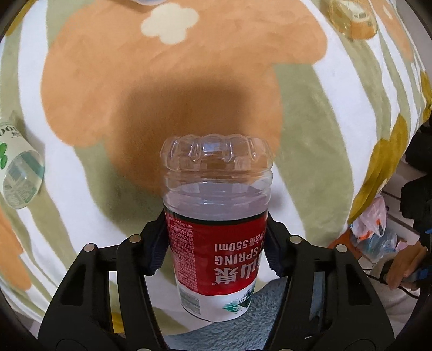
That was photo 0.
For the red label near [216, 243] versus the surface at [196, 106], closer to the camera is the red label near [216, 243].
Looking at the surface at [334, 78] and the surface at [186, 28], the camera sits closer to the surface at [186, 28].
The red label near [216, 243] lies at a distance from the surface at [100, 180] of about 13.5 cm.
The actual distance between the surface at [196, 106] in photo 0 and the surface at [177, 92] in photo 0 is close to 2.2 cm.
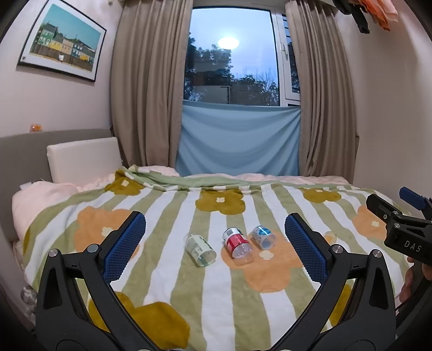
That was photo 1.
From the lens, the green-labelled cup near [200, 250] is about 44.9 cm away.
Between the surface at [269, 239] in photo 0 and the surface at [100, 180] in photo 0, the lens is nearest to the surface at [269, 239] in photo 0.
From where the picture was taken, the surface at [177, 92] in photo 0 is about 13.4 cm away.
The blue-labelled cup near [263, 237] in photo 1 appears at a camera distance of 51.4 cm.
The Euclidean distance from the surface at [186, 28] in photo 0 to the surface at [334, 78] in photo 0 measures 18.6 cm.
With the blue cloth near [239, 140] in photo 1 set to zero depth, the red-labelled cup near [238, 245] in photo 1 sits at -92.0 cm.
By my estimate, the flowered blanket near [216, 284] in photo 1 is 37.3 cm from the camera.
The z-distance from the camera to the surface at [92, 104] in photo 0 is 12.2 cm.
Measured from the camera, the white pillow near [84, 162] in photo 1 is 78.1 cm away.
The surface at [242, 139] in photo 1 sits 137.6 cm from the camera.
